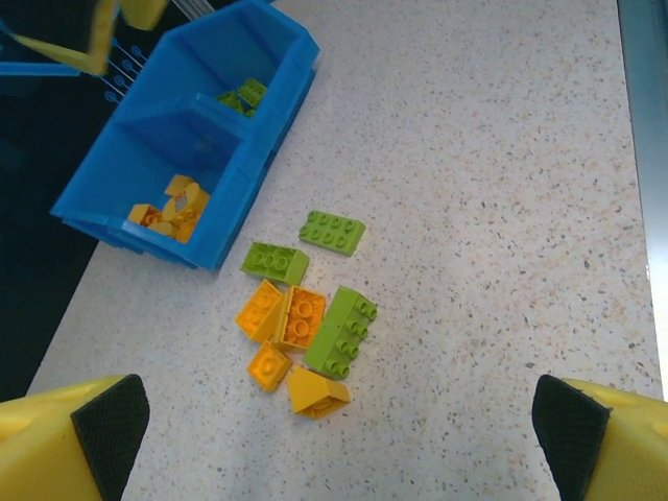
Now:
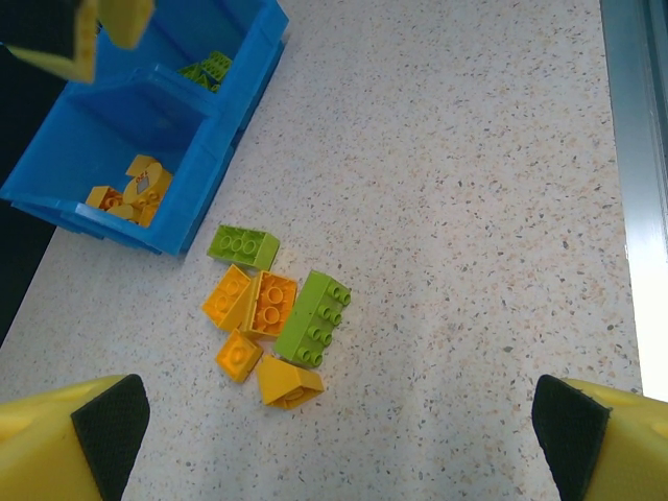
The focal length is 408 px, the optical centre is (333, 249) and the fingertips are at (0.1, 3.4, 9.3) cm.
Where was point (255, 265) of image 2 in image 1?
[285, 280]
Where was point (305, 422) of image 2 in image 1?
[332, 432]
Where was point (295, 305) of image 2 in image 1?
[324, 319]
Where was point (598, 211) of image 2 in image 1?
[619, 232]
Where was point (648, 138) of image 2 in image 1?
out of view
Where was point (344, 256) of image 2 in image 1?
[371, 273]
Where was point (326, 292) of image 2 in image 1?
[353, 307]
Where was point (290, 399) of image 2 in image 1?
[318, 408]
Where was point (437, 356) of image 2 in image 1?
[461, 370]
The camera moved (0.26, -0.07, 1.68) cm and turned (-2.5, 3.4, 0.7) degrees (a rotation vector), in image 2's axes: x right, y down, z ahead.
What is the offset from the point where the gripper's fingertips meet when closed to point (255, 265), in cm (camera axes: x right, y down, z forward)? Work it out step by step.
Match in image 1: (285, 280)
Lens distortion: small
Without the rotation = (285, 280) rotated by (2.5, -3.4, -0.7) degrees = (261, 263)
Shift in x = 261 - 255 = 6 px, too small to triangulate
Depth by eye: about 33.9 cm
Right of the camera = (x - centre x) * depth / focal length = (255 - 333) * 33.9 / 408 = -6.5 cm
Down from the camera = (y - centre y) * depth / focal length = (265 - 249) * 33.9 / 408 = 1.3 cm
From the fingertips = (right, down, depth) - fingertips = (-6.5, 1.3, 33.9) - (0.1, 3.4, 9.3) = (-6.6, -2.1, 24.6) cm
If I closed now, would that point be between the fingertips? no
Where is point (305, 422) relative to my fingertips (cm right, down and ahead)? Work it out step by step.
Match in image 1: (332, 432)
Lens distortion: small
Without the rotation = (332, 432) rotated by (2.5, -3.4, -0.7) degrees = (310, 411)
Shift in y = 411 - 422 = -11 px
Pixels from centre = 411 - 249 = 162 px
Depth = (focal length * move down - pixels from centre * move ahead) / shift = (408 * (-0.07) - 162 * 1.68) / (-11) = (-28.56 - 272.16) / (-11) = -300.72 / (-11) = 27.3 cm
Right of the camera = (x - centre x) * depth / focal length = (305 - 333) * 27.3 / 408 = -1.9 cm
Down from the camera = (y - centre y) * depth / focal length = (422 - 249) * 27.3 / 408 = 11.6 cm
From the fingertips = (right, down, depth) - fingertips = (-1.9, 11.6, 27.3) - (0.1, 3.4, 9.3) = (-2.0, 8.2, 18.0) cm
If I closed now, would that point be between the fingertips? no
